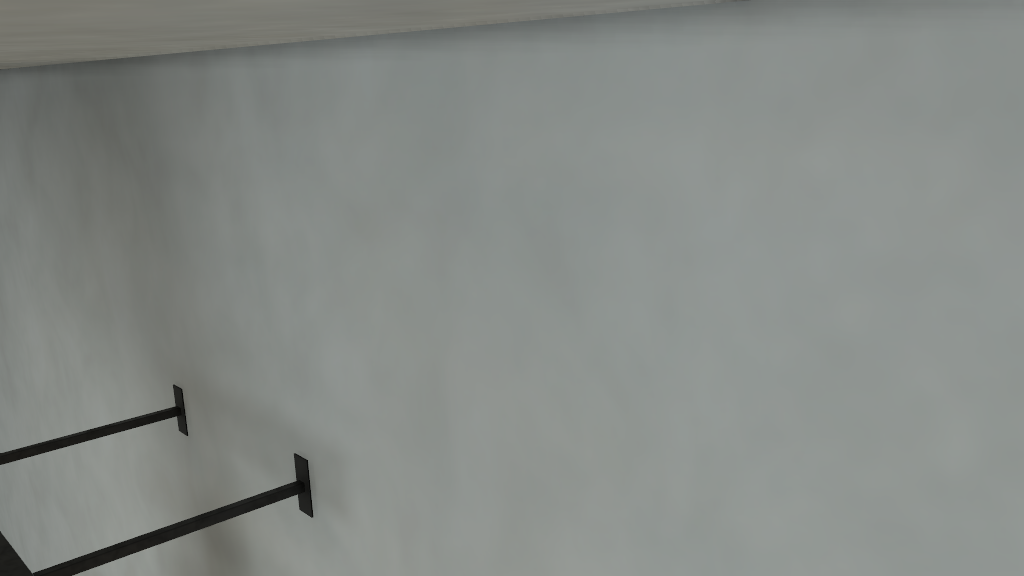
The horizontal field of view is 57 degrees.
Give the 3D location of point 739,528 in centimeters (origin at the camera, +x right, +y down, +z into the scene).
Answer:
(24.8, 26.2, 102.2)

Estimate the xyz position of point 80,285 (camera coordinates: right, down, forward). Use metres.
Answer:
(-1.247, -0.007, 2.712)

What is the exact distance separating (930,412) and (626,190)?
39.6 centimetres

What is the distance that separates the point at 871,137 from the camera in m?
0.83

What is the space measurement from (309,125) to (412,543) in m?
0.71

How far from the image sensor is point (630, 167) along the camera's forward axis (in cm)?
104.5

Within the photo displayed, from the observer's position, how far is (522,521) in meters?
1.32

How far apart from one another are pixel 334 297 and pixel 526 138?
1.900 feet

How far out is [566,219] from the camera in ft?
3.73

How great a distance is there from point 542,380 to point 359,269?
1.442ft

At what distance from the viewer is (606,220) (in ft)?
3.57

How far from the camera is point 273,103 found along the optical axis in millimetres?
1639

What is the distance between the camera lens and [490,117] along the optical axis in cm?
120.9

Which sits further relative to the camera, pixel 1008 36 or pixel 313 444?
pixel 313 444

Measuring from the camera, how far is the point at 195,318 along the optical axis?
209.5 centimetres

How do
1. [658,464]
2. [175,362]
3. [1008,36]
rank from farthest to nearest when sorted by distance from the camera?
1. [175,362]
2. [658,464]
3. [1008,36]

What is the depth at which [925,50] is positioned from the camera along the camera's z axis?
2.551 ft

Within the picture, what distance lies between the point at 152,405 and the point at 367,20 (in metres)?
1.75

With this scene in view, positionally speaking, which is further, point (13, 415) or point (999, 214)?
point (13, 415)

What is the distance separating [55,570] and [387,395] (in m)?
0.61

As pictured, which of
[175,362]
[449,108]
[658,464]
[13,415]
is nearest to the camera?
[658,464]

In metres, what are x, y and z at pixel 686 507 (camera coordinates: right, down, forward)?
(0.200, 0.251, 1.076)
